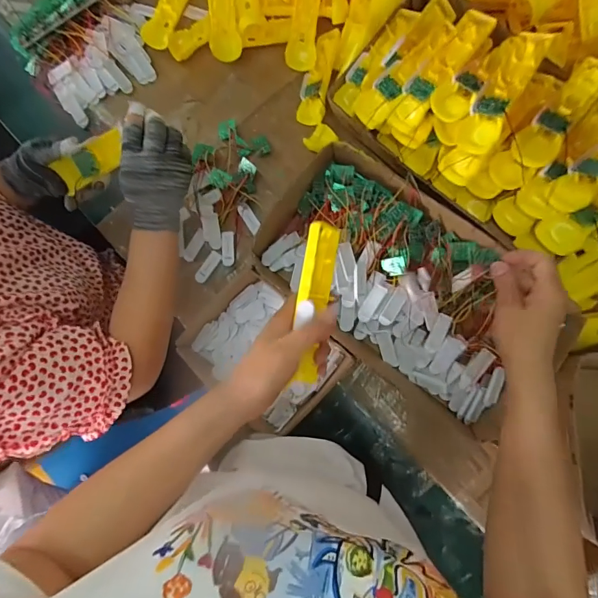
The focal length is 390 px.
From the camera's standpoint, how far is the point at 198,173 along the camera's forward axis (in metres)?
0.624

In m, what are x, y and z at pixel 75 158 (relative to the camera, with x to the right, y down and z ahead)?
(-0.297, -0.187, 0.516)

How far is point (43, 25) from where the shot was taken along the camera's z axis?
2.139 ft

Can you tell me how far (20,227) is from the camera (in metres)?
0.550

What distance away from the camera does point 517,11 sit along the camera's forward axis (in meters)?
0.598

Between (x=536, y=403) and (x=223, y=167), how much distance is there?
1.756 feet

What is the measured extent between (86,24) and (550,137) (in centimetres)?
73.8

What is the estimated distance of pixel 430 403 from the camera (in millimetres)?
585

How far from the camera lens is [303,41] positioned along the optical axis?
62.8cm

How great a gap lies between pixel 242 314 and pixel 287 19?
0.494m

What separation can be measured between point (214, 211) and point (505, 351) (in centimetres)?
45.8

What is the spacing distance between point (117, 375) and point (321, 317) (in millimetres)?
276

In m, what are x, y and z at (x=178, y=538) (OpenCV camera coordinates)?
(-0.066, 0.132, 0.213)

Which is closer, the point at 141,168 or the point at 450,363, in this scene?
the point at 141,168

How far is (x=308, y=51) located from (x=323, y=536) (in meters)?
0.674

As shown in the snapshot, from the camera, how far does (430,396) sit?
0.578 metres

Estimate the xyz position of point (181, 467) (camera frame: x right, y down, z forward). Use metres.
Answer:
(-0.102, 0.146, 0.336)

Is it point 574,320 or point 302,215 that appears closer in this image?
point 574,320

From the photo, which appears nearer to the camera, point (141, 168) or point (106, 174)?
point (141, 168)

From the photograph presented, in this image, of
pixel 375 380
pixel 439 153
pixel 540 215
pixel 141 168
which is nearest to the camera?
pixel 141 168

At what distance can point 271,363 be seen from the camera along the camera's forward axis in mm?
345

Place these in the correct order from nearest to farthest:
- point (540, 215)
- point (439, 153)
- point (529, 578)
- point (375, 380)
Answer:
point (529, 578)
point (540, 215)
point (439, 153)
point (375, 380)

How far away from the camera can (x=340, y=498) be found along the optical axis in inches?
15.04
